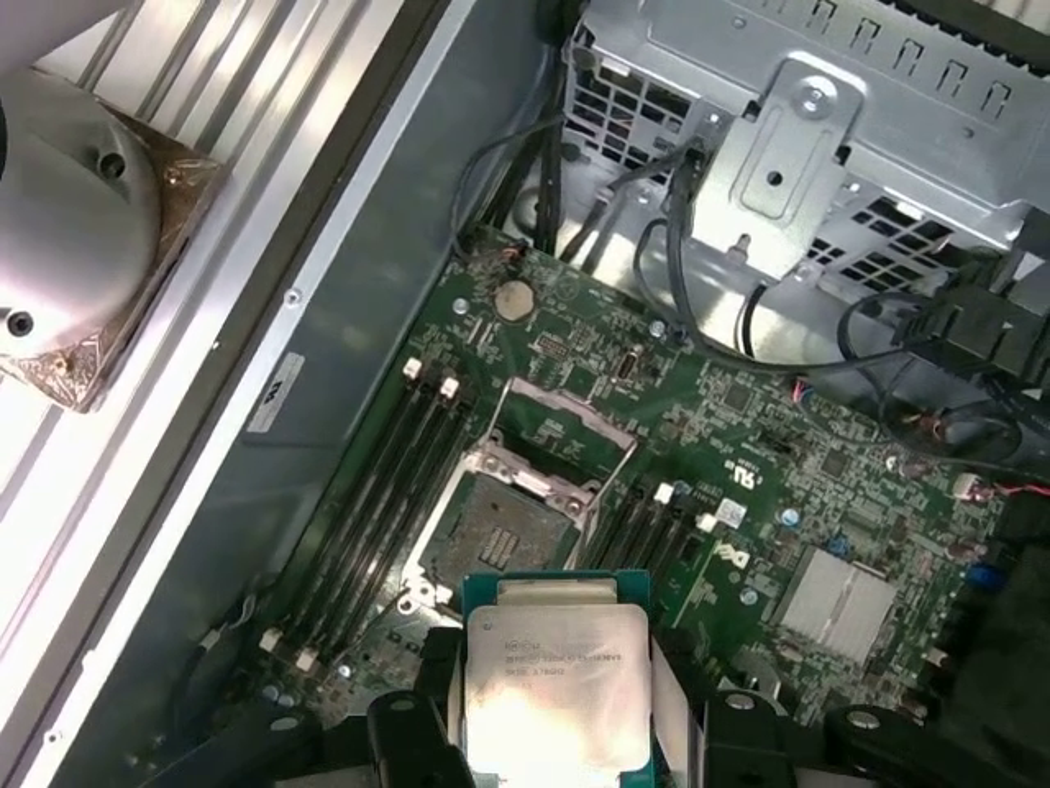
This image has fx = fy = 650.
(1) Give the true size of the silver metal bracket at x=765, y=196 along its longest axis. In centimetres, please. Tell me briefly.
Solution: Looks like 8.1 centimetres.
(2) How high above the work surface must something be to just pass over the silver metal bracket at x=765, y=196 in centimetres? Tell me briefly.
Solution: It reaches 9.7 centimetres.
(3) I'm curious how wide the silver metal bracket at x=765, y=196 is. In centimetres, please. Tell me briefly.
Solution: Looks like 4.7 centimetres.
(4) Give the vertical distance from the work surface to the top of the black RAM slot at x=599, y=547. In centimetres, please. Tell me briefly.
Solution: It reaches 2.4 centimetres.
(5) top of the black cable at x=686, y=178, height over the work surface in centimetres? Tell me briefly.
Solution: It reaches 8.7 centimetres.
